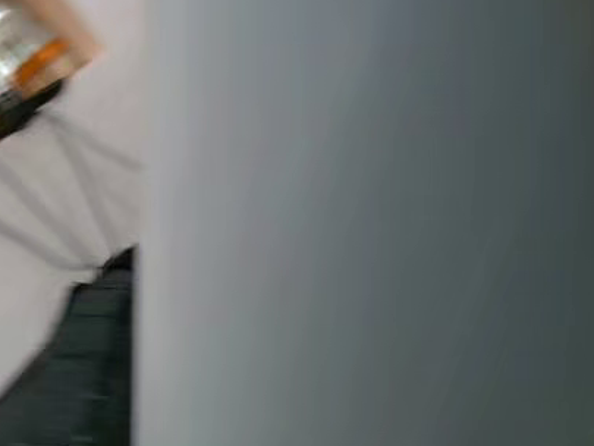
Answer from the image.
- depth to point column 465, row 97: 4.6 centimeters.
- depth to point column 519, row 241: 4.9 centimeters.
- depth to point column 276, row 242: 5.2 centimeters.
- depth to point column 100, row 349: 6.7 centimeters.
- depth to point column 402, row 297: 5.0 centimeters.
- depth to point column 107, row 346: 6.7 centimeters.
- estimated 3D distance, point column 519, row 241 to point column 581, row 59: 1.4 centimeters.
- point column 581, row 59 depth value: 4.6 centimeters.
